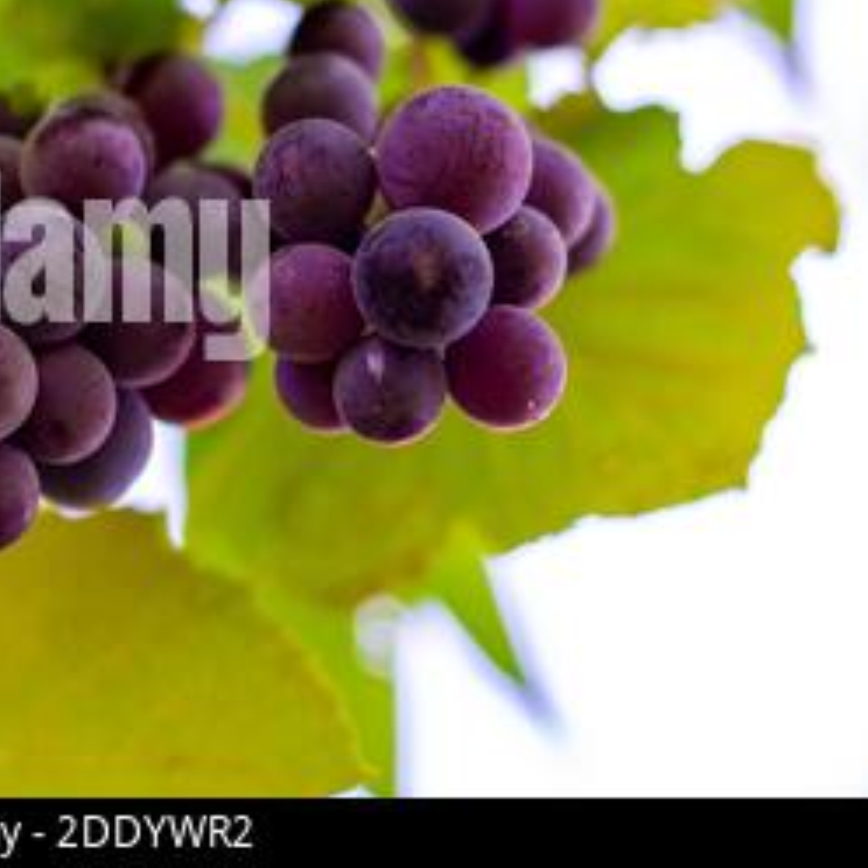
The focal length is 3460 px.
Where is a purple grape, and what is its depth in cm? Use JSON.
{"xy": [456, 155], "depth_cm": 37.0}
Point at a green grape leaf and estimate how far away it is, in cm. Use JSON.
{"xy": [617, 414], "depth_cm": 46.5}
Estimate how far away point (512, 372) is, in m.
0.374
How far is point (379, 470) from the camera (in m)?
0.474
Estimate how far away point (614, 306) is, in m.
0.468
